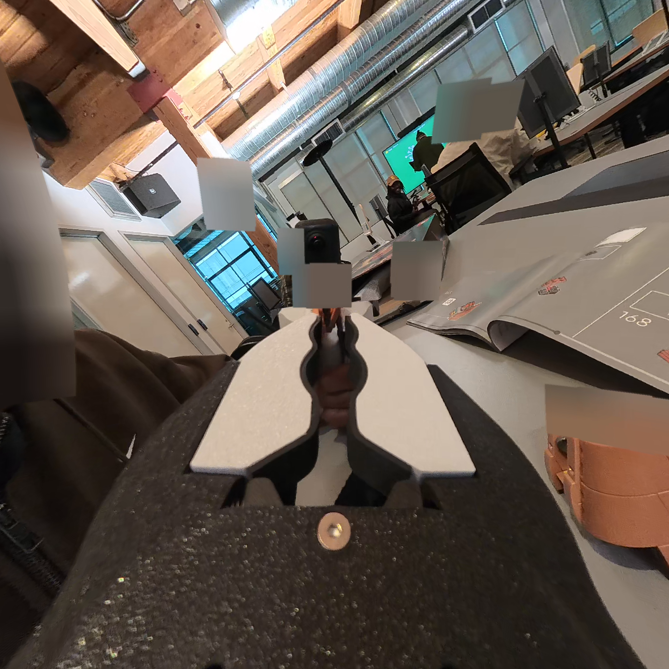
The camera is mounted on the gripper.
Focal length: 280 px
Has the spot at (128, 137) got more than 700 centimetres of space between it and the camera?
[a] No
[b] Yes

a

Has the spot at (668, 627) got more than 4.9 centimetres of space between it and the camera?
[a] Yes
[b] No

a

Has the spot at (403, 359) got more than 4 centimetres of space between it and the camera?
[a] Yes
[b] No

a

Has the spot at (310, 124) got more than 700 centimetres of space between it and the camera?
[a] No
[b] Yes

a

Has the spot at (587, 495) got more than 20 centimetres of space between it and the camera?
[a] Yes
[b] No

b

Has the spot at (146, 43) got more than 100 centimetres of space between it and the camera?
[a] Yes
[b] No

a

